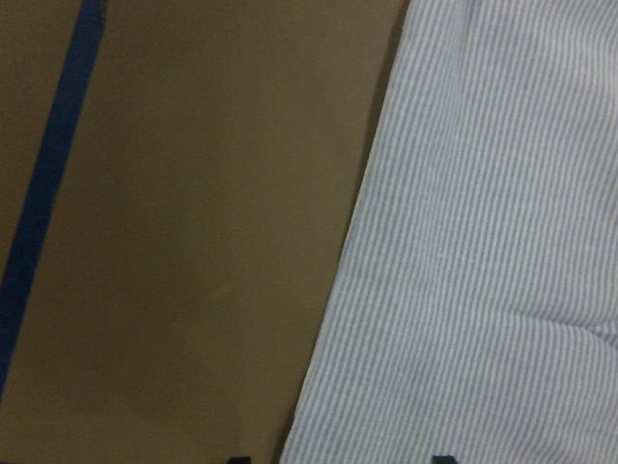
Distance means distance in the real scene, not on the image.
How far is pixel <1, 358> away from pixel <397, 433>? 135 millimeters
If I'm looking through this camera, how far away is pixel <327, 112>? 160 millimeters
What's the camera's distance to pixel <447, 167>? 161 millimeters
